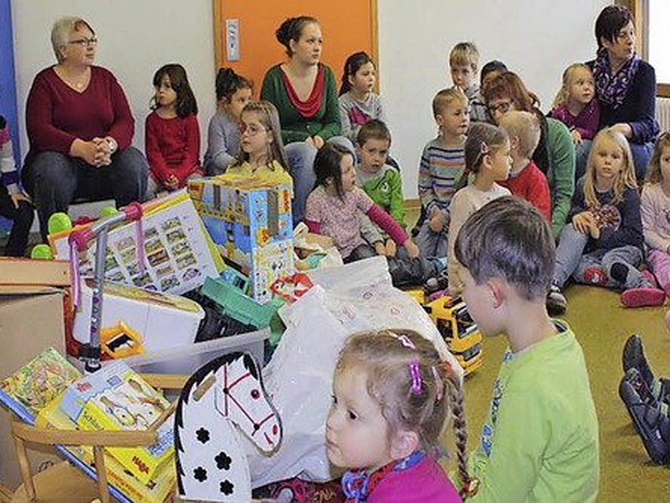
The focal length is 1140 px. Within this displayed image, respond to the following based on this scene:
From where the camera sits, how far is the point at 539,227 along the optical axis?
1991 mm

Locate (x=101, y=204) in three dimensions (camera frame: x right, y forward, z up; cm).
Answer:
(-114, 562, 23)

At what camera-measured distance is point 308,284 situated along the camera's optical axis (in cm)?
320

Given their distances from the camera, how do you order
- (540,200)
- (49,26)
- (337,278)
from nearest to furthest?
1. (337,278)
2. (540,200)
3. (49,26)

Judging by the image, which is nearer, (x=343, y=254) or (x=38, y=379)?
(x=38, y=379)

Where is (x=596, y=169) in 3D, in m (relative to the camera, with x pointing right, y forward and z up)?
(1.16, 5.01, 0.36)

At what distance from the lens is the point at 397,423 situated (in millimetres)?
1803

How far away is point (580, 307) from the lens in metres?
4.54

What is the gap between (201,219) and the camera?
3299mm

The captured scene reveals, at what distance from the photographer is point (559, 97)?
5791 millimetres

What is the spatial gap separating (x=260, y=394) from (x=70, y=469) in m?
0.70

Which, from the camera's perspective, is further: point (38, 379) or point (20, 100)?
point (20, 100)

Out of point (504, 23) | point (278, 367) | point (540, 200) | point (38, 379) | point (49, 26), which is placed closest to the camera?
point (38, 379)

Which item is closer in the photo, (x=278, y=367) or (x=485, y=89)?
(x=278, y=367)

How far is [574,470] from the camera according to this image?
1.90m

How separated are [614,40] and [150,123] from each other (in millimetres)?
2333

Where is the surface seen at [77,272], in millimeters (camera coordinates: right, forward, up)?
(-581, 2597, -48)

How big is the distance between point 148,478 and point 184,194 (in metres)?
1.06

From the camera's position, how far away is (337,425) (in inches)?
71.6

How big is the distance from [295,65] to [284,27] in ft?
0.76

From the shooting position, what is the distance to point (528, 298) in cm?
196

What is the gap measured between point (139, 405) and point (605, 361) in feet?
6.52

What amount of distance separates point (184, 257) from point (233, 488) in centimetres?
124
